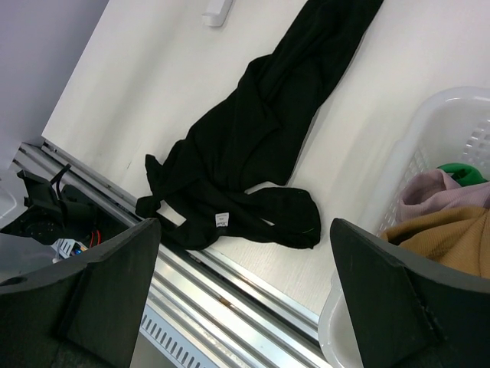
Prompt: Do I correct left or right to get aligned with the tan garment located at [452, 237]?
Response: Right

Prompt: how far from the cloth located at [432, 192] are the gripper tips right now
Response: 211 mm

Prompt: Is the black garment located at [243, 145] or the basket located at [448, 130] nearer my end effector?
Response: The basket

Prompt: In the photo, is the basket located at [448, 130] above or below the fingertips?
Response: Above

